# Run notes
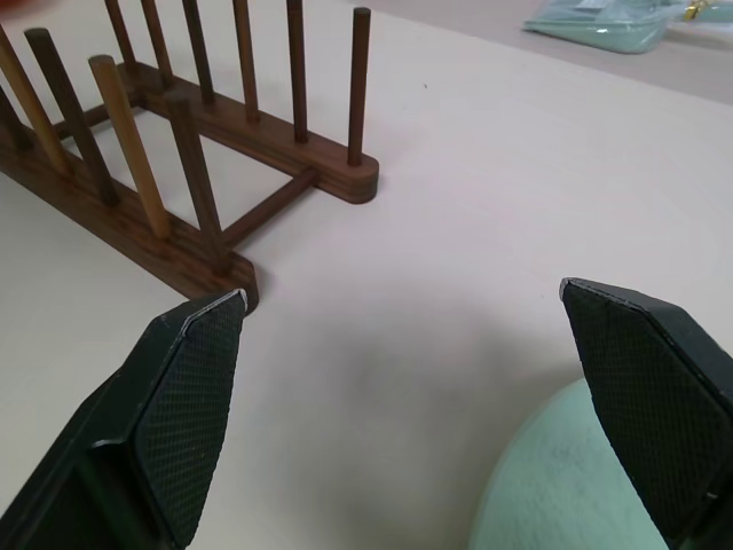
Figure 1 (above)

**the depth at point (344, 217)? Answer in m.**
0.236 m

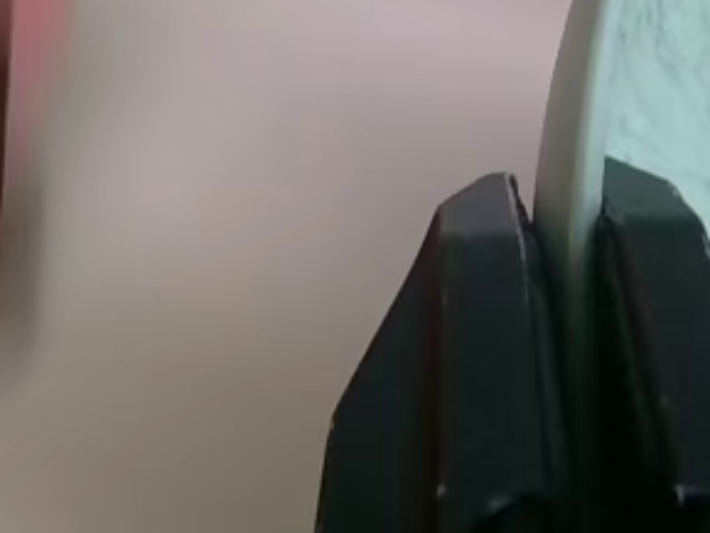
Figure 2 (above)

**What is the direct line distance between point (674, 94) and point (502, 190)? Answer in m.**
0.048 m

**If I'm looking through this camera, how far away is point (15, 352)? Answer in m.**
0.204 m

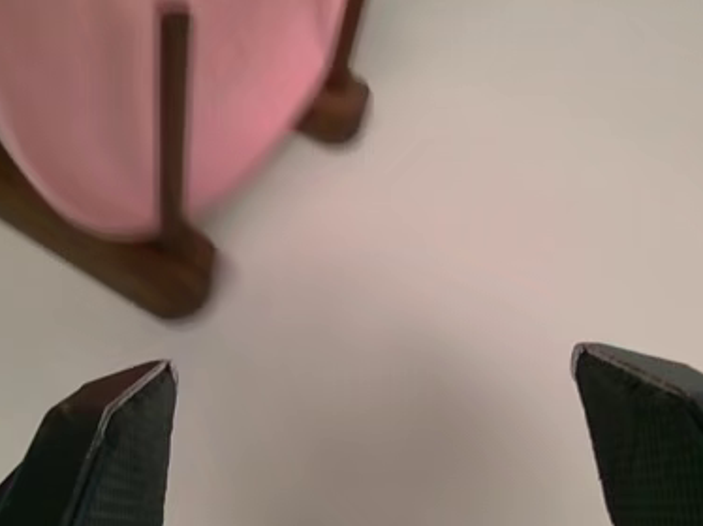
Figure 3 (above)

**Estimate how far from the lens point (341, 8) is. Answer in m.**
0.262 m

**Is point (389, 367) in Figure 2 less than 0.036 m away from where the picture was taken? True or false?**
false

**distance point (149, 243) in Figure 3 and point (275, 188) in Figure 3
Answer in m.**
0.060 m

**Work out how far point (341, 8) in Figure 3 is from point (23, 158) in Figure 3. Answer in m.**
0.142 m

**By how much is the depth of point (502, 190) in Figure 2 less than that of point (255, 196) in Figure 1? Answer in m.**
0.164 m

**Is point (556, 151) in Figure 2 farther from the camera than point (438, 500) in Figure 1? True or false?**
false

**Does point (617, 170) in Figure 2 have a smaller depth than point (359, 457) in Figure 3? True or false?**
true

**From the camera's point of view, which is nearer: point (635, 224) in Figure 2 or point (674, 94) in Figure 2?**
point (635, 224) in Figure 2

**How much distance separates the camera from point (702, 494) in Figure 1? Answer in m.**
0.062 m

